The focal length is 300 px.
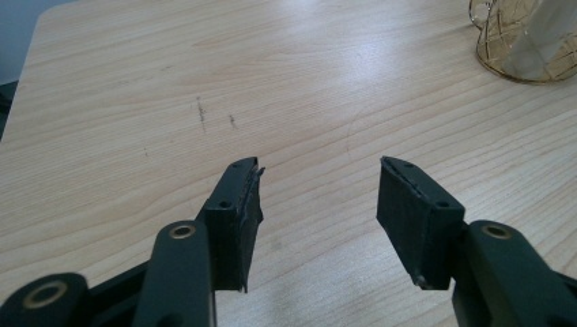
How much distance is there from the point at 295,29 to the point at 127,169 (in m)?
0.20

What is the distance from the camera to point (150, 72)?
0.26 m

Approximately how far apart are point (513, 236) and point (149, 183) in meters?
0.19

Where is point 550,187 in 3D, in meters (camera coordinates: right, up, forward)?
(0.146, -0.013, 0.163)

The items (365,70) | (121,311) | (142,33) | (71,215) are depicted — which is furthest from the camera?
(142,33)

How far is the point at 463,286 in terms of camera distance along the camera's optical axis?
7.0cm

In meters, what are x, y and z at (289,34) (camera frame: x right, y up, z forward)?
(0.000, 0.123, 0.281)

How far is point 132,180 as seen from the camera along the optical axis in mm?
192

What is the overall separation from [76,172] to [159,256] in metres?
0.18

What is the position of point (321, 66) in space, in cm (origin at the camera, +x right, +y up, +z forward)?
(2.8, 8.2, 24.8)

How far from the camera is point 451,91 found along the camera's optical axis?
21.5 centimetres

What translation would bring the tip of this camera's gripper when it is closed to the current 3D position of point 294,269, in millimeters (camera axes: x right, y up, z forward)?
(-7, -46, 35)

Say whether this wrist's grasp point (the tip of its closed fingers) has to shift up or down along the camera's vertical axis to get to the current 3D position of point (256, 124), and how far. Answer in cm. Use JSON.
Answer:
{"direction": "up", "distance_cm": 3.6}

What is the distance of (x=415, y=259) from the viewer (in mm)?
80

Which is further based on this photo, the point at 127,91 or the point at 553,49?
the point at 127,91

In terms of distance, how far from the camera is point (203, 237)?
67mm

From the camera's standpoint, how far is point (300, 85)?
23.5cm

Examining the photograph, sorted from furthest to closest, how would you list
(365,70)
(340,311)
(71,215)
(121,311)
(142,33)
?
(142,33), (365,70), (71,215), (340,311), (121,311)

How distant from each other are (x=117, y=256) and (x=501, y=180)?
220mm

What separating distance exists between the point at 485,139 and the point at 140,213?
8.63 inches

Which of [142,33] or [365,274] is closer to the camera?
[365,274]

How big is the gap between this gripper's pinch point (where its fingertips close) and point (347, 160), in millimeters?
79

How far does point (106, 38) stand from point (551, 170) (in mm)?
393

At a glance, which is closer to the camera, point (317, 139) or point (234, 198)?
point (234, 198)

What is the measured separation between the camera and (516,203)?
159 mm

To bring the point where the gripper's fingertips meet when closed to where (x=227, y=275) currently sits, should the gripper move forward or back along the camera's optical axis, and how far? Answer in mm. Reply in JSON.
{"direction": "back", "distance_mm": 36}

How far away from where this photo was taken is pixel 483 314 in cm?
6.2
